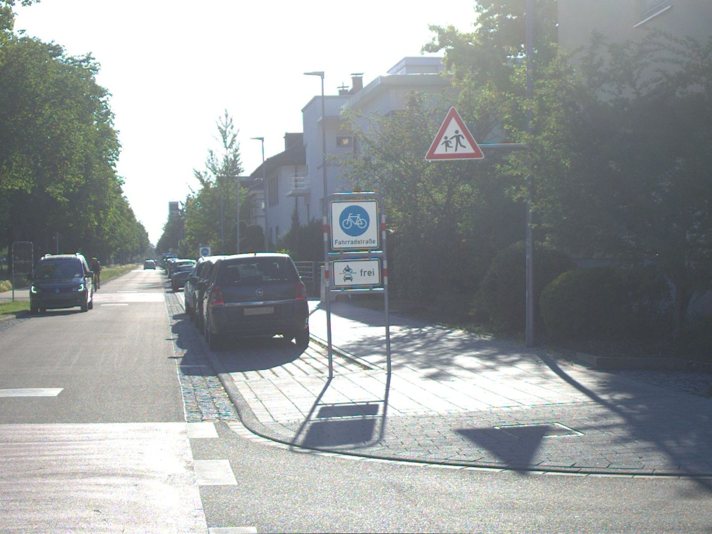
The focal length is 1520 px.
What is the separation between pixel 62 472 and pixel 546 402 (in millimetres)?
5877

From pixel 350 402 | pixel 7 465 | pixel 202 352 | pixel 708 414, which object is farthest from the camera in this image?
pixel 202 352

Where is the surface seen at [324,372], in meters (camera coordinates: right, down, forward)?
(-0.43, 1.41, 20.63)

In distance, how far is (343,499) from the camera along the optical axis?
9.58 m

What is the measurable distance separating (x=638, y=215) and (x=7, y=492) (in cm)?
1103

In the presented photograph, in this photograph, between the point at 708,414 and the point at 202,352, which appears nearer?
the point at 708,414

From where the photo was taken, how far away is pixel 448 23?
46218 millimetres

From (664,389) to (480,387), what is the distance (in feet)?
6.85

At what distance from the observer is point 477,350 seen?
72.0 feet

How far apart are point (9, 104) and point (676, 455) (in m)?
45.7

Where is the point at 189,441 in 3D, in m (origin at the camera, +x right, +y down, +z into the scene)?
(-1.43, 1.49, 13.11)

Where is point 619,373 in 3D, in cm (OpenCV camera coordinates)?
(317, 127, 1839)

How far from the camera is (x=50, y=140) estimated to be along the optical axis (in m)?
53.7

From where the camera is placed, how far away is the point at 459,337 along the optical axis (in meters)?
25.1

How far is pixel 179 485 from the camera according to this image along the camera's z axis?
10.2 m

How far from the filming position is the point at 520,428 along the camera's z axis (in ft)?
42.5

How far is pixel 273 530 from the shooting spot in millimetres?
8477

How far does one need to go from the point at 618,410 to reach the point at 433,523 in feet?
19.0

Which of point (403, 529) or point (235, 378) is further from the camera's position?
point (235, 378)

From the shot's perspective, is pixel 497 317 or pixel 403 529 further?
pixel 497 317

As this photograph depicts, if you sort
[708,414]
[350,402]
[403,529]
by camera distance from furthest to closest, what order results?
[350,402], [708,414], [403,529]

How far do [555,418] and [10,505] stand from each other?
5.71 m

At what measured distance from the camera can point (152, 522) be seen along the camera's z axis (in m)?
8.73
